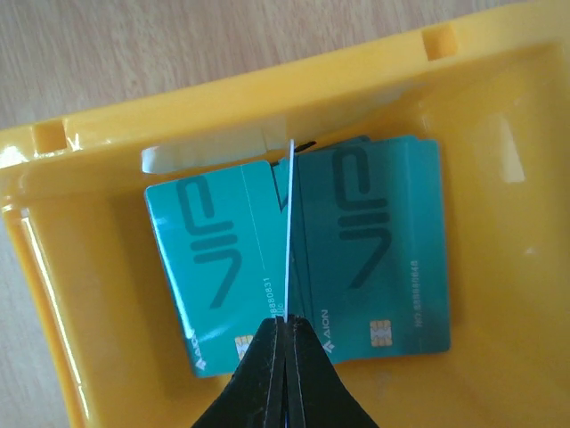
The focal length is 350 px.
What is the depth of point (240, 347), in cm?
14.9
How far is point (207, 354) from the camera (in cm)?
15.0
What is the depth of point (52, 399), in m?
0.17
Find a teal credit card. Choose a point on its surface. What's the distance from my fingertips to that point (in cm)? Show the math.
Where the fingertips would meet: pixel (284, 335), depth ≈ 9.5 cm
Teal credit card: pixel (218, 220), depth ≈ 14.3 cm
Ahead = object depth - fingertip depth = 14.3 - 9.5 = 4.8 cm
Right of the fingertips ≈ -2.7 cm
Down from the fingertips ≈ -3.0 cm
Total distance = √(ahead² + right² + down²) = √(4.8² + (-2.7)² + (-3.0)²) = 6.3 cm
